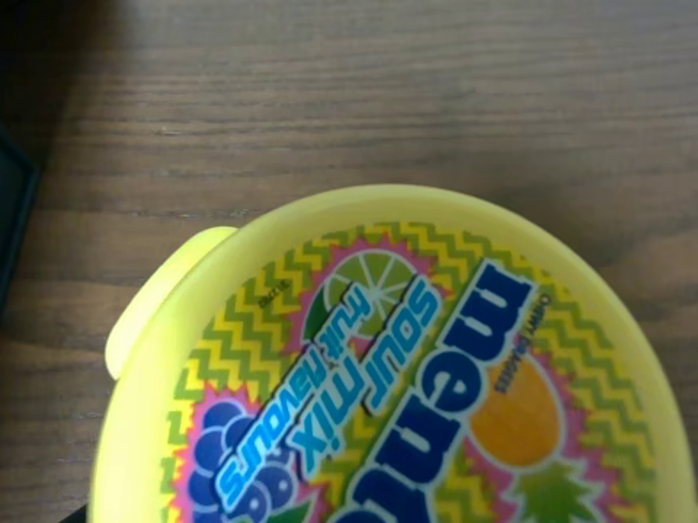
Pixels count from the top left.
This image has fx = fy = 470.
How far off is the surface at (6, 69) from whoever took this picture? Somewhere near 19.0 cm.
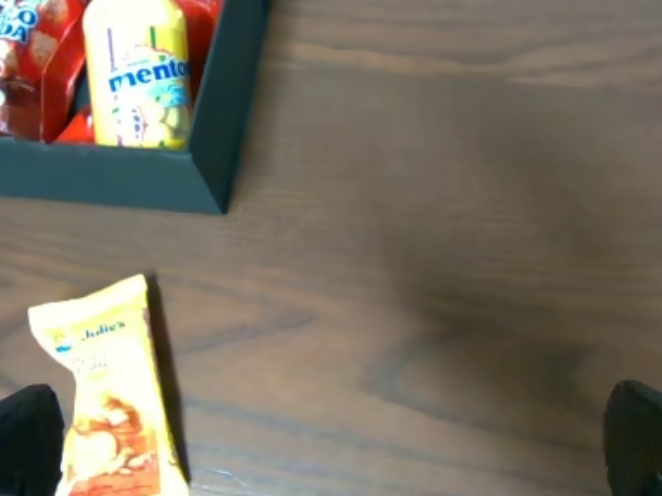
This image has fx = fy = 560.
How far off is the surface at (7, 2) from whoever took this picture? Somewhere near 35.8 cm.
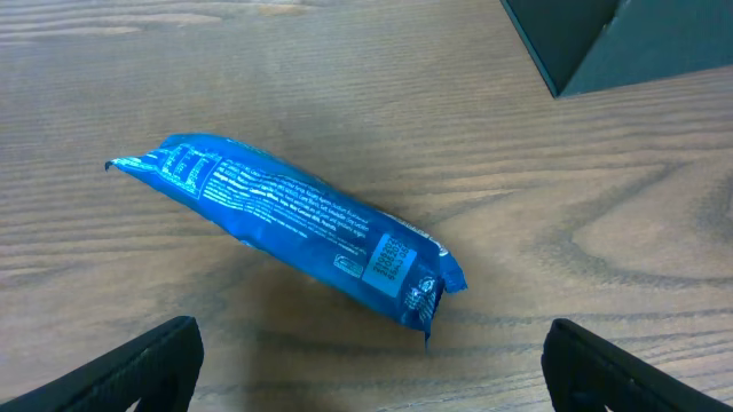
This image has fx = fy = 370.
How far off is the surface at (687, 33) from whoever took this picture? Somewhere near 21.1 cm.
